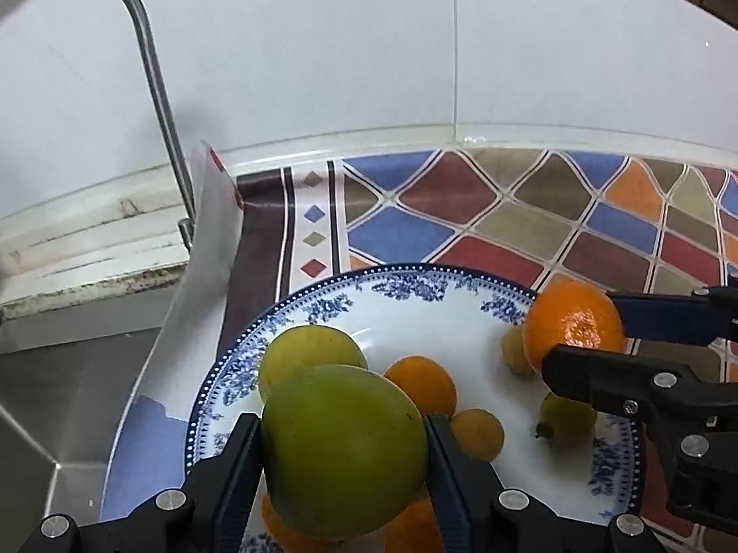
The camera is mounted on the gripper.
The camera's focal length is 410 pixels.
- In 'from the camera, the curved faucet is on the ___ of the orange at (573, 326)', which option is incorrect, right or left?
- right
- In a NumPy image array indexed as img[row, col] with row 0 at the top, is the row index of the curved faucet smaller than that of the orange at (573, 326)?
- yes
- If the camera moved only as far as the large green fruit at (343, 451) is away, would it still fall short of the curved faucet?
- yes
- If a tape measure were stretched from the orange at (573, 326) to the large green fruit at (343, 451), which way would it unroll in the image, left or right?
- left
- Listing them right to left as the camera sees them, which should I name first, the curved faucet or the large green fruit at (343, 451)?
- the large green fruit
